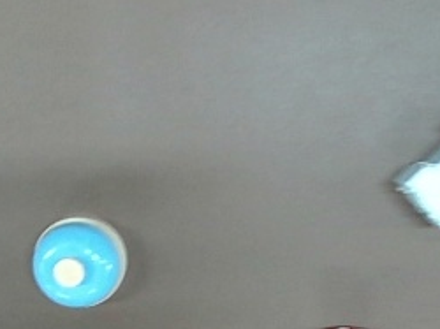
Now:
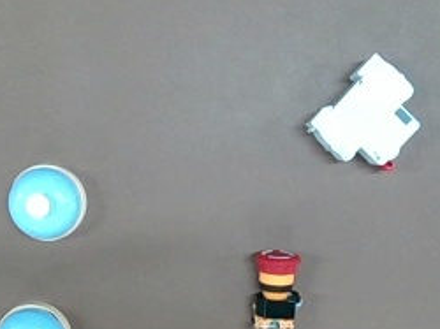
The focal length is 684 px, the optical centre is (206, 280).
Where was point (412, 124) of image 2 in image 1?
out of view
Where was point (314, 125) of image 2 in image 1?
[411, 185]
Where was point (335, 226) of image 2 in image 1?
[424, 301]
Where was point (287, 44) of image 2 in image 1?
[380, 81]
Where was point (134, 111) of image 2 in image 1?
[188, 156]
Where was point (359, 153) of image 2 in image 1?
out of view
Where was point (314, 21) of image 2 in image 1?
[415, 54]
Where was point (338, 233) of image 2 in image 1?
[427, 309]
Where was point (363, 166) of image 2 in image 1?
out of view
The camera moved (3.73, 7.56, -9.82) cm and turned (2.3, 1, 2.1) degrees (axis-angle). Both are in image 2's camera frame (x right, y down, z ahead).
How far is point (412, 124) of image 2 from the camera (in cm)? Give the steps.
Same point in image 1: out of view, so can't triangulate
Depth ≈ 54.0 cm
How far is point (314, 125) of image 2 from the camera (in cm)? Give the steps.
Same point in image 1: (411, 185)
Lens distortion: small
With the camera's turn undone = (411, 185) rotated by (-2.3, -1, -2.1) degrees = (394, 206)
Shift in y = 206 - 125 = 81 px
Pixels from centre = 206 - 280 = -74 px
Depth = (focal length × move down - pixels from centre × move ahead) / shift = (684 × 7.56 - (-74) × (-9.82)) / 81 = (5171.04 - 726.68) / 81 = 4444.36 / 81 = 54.9 cm
